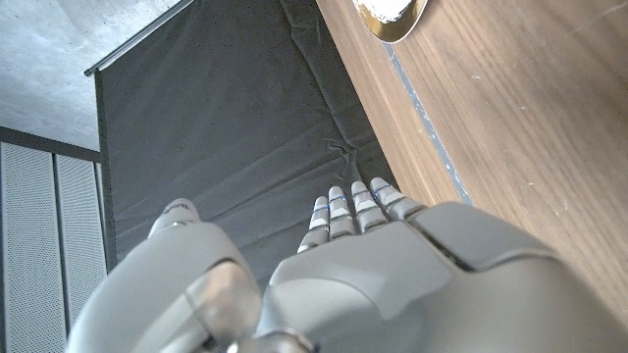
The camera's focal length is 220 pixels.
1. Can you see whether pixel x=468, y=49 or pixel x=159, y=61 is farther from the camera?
pixel x=159, y=61
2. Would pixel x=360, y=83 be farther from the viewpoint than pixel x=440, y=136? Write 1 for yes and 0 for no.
1
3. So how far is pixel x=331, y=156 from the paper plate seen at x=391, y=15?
33.4 cm
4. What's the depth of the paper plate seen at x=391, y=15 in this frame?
24.5 cm
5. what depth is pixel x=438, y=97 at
22.9 cm
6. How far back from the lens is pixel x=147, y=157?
70.6 cm
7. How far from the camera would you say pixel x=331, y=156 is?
55.8 cm
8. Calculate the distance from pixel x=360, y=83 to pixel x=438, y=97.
30.1 cm
